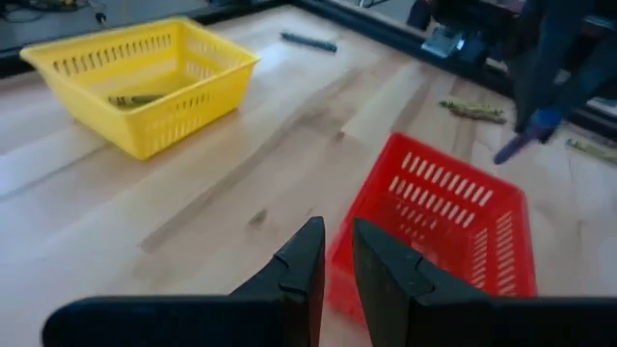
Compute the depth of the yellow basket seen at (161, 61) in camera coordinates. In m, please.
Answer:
0.327 metres
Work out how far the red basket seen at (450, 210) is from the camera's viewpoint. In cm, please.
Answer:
26.7 centimetres
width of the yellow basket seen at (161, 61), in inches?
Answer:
6.1 inches
